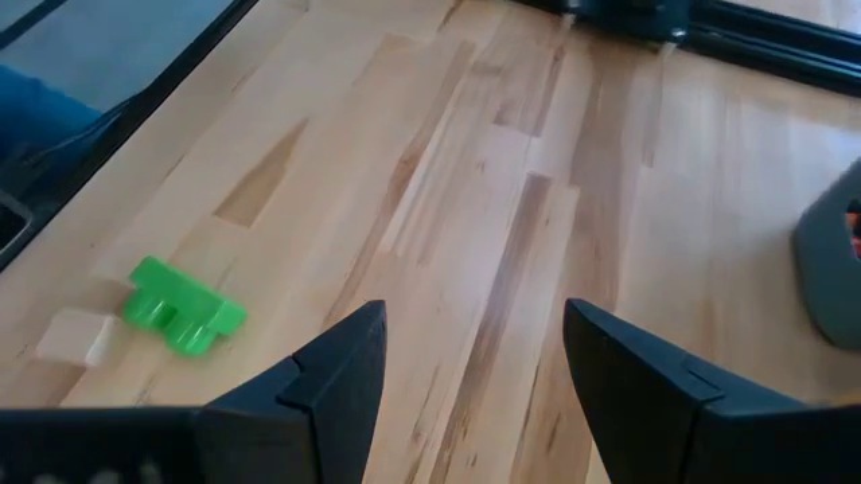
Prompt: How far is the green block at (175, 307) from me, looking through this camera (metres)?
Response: approximately 0.261 m

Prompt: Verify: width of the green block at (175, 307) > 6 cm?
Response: no

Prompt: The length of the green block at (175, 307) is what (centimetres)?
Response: approximately 6.0 cm

